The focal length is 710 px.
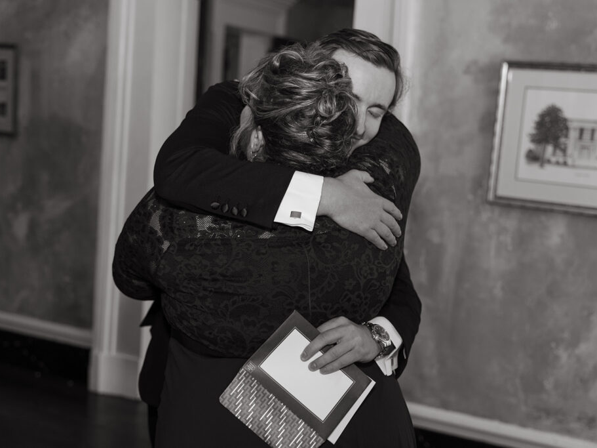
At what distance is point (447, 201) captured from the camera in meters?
3.33

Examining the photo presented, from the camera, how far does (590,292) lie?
3071 millimetres

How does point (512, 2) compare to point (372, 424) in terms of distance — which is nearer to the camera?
point (372, 424)

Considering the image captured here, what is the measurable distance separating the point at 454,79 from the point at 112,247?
2.14 meters

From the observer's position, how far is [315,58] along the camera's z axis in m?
1.29

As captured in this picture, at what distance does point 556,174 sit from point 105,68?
263cm

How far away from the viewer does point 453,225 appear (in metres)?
3.33

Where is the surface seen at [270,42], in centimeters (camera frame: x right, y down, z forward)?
(-20, -126, 494)

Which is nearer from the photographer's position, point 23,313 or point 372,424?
point 372,424

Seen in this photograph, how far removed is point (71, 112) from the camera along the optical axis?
14.4 ft

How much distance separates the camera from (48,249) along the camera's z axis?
4.56 metres

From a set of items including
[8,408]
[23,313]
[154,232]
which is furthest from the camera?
[23,313]

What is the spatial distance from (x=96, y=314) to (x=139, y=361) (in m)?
0.40

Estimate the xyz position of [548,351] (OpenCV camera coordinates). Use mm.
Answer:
(1119, 571, 3164)

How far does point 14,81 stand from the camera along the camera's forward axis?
4567 millimetres

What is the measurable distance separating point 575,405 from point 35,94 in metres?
3.59

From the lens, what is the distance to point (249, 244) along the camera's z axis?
1.28 m

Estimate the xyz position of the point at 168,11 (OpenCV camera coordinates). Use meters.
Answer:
(-0.73, -1.20, 4.02)

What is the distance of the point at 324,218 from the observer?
1.31 meters

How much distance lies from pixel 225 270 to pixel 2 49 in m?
3.97

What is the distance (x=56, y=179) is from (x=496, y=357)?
286 cm

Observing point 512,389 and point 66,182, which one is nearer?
point 512,389

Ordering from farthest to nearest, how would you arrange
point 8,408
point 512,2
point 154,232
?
point 8,408 > point 512,2 > point 154,232
